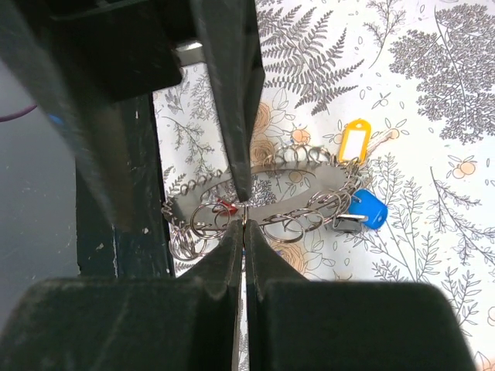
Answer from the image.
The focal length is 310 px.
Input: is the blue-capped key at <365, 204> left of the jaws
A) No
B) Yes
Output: A
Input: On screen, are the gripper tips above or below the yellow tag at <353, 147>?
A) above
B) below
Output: B
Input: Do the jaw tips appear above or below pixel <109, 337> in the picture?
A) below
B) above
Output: B
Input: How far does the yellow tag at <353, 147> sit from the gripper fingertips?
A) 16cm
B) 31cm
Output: A
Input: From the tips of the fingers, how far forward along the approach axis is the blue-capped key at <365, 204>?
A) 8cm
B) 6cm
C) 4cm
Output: B
